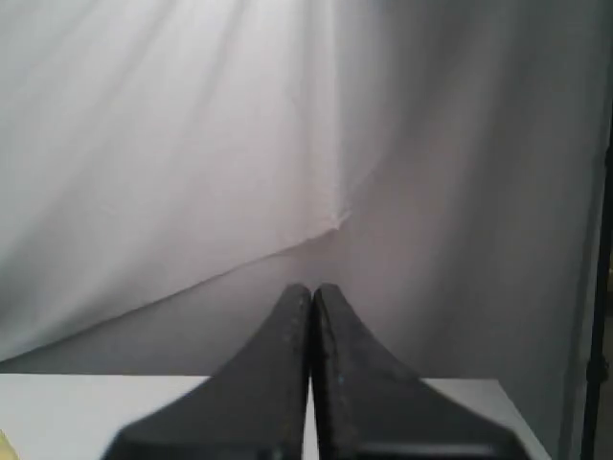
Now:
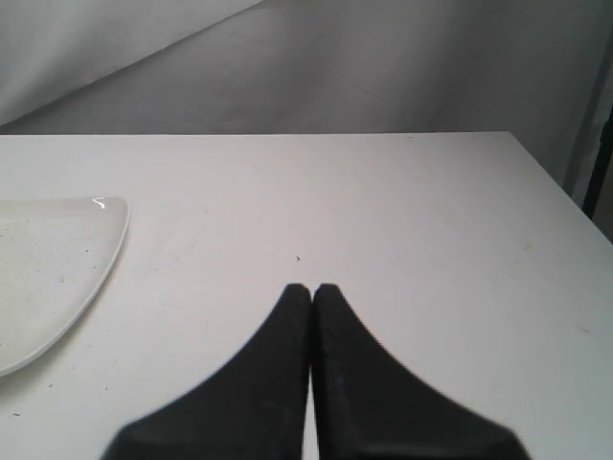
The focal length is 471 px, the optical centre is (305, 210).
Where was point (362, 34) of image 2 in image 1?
[360, 278]
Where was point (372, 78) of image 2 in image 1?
[370, 314]
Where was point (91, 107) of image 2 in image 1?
[116, 336]
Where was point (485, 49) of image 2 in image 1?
[466, 294]
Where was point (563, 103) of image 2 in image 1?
[544, 342]
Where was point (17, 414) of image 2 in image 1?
out of view
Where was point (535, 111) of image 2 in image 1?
[520, 349]
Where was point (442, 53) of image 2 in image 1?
[429, 296]
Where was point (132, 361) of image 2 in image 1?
out of view
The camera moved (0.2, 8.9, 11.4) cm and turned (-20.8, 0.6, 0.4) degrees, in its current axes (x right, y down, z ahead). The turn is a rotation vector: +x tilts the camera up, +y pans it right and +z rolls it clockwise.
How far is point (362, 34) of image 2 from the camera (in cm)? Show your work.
In image 1: (360, 278)
Lens distortion: small
Without the rotation = (360, 278) rotated by (20.8, -0.6, -0.4) degrees = (356, 104)
Parallax in y = 104 - 34 = 70 px
Pixels from centre = 104 - 210 = -106 px
Depth = (focal length * move down - pixels from centre * move ahead) / parallax = (471 * 8.9 - (-106) * 11.4) / 70 = (4191.9 - (-1208.4)) / 70 = 5400.3 / 70 = 77.1 cm
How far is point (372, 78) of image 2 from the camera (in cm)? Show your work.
In image 1: (370, 314)
Lens distortion: small
Without the rotation = (370, 314) rotated by (20.8, -0.6, -0.4) degrees = (364, 140)
Parallax in y = 140 - 78 = 62 px
Pixels from centre = 140 - 210 = -70 px
Depth = (focal length * move down - pixels from centre * move ahead) / parallax = (471 * 8.9 - (-70) * 11.4) / 62 = (4191.9 - (-798)) / 62 = 4989.9 / 62 = 80.5 cm
